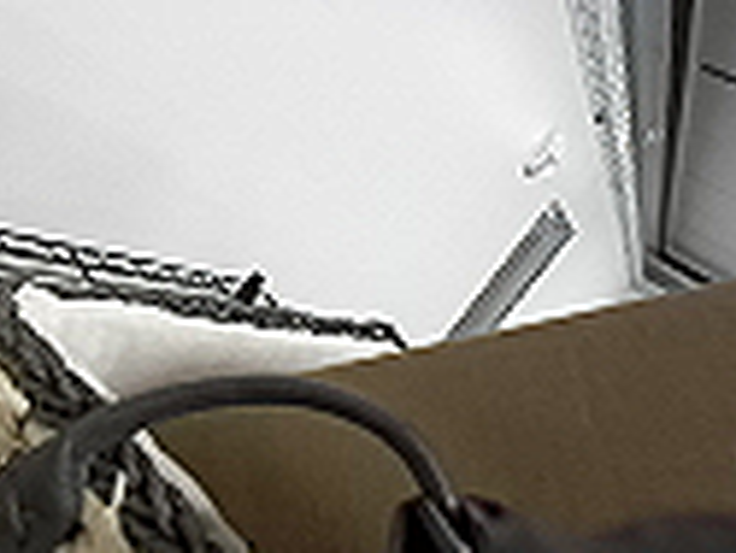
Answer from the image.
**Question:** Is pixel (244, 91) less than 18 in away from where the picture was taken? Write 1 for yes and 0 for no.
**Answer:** 0

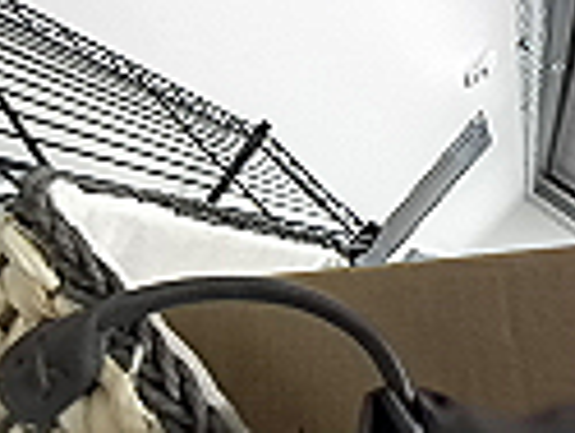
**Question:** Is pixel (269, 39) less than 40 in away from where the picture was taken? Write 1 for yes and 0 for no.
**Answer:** 1

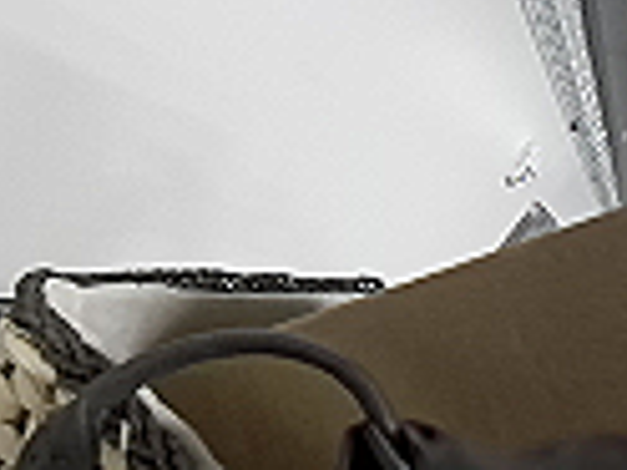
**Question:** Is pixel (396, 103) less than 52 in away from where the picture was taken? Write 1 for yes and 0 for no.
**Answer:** 1

